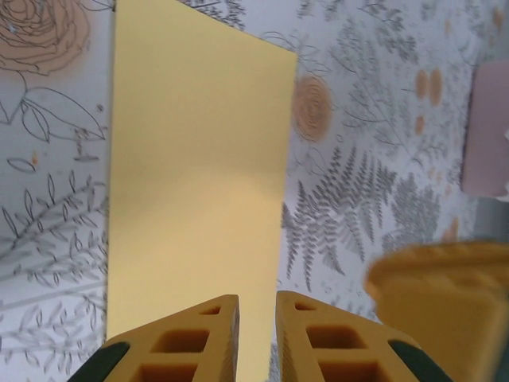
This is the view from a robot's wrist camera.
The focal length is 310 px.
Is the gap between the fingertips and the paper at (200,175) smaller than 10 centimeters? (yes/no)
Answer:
Yes
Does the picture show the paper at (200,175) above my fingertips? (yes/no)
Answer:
Yes
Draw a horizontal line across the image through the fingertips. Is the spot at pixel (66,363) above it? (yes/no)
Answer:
No
